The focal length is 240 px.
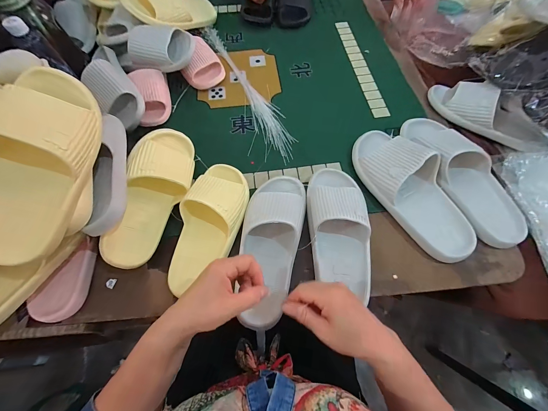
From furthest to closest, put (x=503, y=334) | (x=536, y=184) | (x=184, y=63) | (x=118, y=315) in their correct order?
(x=503, y=334)
(x=184, y=63)
(x=536, y=184)
(x=118, y=315)

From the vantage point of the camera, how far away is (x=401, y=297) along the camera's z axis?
0.836 metres

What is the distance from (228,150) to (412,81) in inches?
19.87

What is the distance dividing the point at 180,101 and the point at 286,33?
0.419 metres

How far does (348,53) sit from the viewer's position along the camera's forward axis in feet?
2.254

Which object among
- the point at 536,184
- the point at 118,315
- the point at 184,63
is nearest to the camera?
the point at 118,315

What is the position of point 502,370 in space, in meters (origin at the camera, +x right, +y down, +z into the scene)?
(0.759, 0.549, 0.789)

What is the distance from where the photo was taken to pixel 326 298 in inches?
10.78

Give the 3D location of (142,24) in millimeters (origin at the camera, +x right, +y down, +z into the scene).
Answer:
(-332, -456, 597)

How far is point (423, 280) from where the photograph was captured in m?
0.391

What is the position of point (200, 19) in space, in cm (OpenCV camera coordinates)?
(-21.9, -55.3, 70.4)

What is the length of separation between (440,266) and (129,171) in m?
0.539

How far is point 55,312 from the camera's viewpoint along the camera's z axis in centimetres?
36.8

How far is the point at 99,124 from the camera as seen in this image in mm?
336

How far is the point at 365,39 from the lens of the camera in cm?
69.5

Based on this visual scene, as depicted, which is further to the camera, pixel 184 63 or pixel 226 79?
pixel 226 79

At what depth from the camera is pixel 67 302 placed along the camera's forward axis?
0.377m

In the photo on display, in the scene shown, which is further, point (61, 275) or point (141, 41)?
point (141, 41)

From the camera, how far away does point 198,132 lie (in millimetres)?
550

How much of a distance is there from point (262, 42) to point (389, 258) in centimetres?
71.5

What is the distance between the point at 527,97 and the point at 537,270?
34.3cm

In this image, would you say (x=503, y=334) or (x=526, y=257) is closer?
(x=526, y=257)

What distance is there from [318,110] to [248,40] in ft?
0.981
